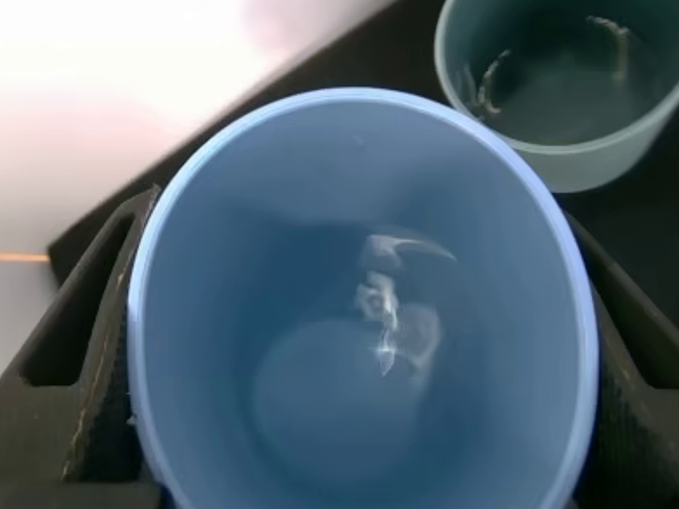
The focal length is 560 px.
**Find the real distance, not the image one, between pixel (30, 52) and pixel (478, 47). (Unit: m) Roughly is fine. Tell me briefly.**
~0.18 meters

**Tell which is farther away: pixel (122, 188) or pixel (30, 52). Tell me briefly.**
Pixel (122, 188), I'd say.

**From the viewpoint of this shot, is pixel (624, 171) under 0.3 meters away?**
yes

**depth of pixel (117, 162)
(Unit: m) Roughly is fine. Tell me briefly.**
That's 0.31 meters.

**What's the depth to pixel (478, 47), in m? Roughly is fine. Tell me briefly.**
That's 0.22 meters.

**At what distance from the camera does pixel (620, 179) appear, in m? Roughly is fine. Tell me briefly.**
It's roughly 0.24 meters from the lens.

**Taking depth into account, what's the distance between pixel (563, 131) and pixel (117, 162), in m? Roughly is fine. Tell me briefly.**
It comes to 0.23 meters.

